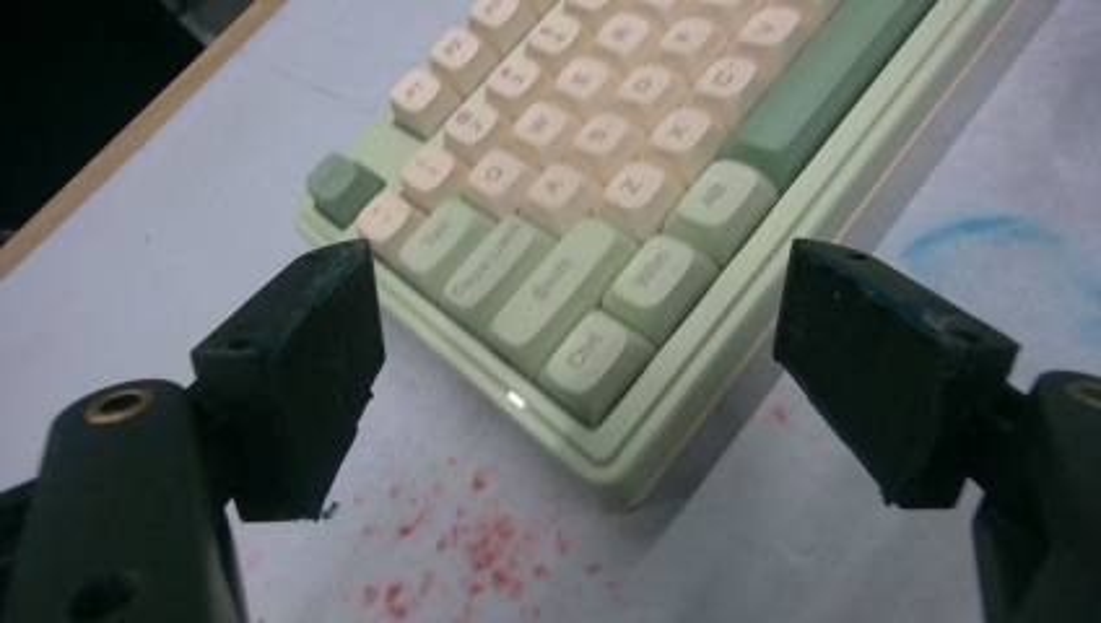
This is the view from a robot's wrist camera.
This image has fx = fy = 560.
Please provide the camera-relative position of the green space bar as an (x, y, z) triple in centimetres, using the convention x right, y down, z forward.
(5.7, -4.7, 13.1)
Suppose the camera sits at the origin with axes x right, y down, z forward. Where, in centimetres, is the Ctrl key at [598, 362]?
(1.0, 1.0, 12.0)
